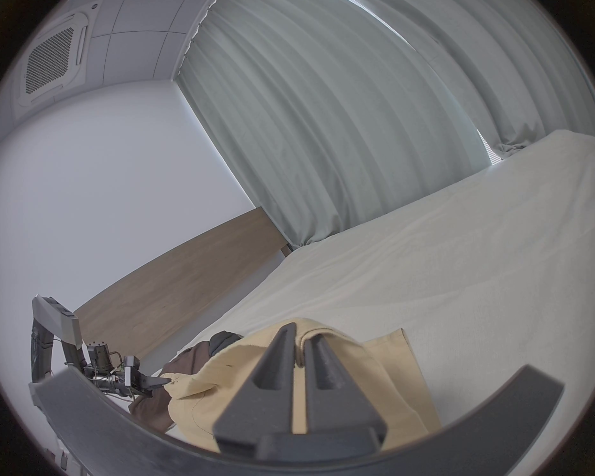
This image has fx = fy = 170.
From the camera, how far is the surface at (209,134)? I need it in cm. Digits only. 127.1
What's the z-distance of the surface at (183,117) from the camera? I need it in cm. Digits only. 120.7
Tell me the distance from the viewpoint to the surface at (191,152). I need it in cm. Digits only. 117.9
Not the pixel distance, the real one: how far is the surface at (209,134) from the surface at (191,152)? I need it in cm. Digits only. 25.9
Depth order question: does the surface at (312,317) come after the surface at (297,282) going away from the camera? no
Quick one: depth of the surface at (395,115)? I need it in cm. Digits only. 61.8
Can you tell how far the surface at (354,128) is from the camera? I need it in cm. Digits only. 76.0
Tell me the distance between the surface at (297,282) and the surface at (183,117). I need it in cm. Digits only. 184.6
